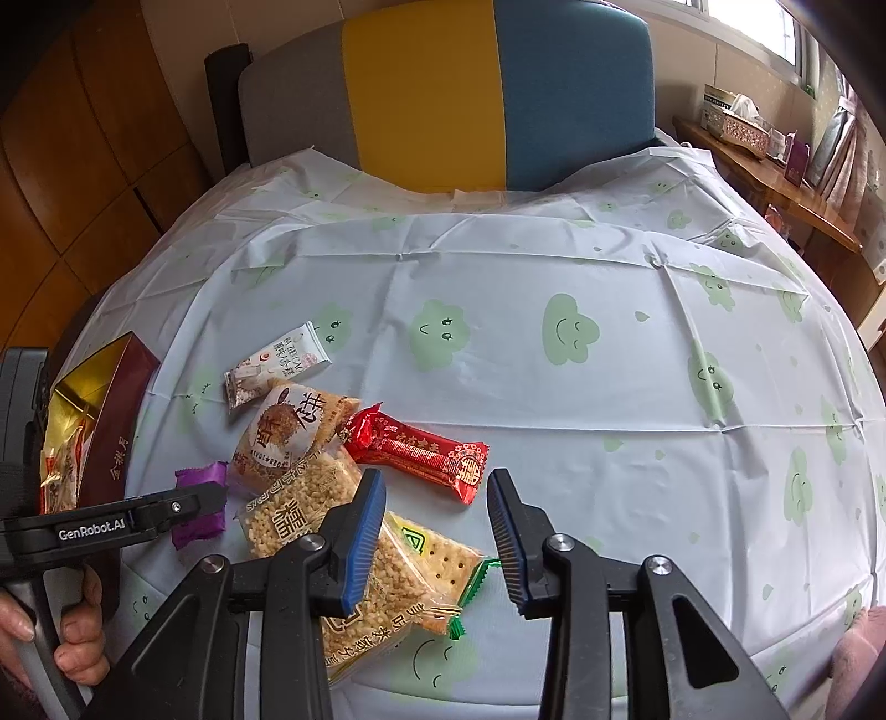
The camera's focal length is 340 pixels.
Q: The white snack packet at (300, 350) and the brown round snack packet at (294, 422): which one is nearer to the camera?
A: the brown round snack packet
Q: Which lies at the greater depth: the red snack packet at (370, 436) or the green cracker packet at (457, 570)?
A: the red snack packet
